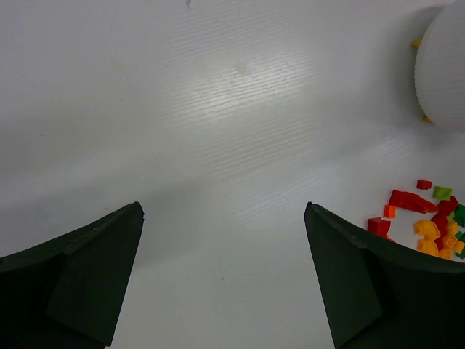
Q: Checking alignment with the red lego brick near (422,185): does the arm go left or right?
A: right
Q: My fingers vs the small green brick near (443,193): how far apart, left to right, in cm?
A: 27.9 cm right
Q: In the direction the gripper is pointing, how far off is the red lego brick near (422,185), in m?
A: 0.134 m
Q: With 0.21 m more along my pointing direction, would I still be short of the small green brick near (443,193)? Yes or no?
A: no
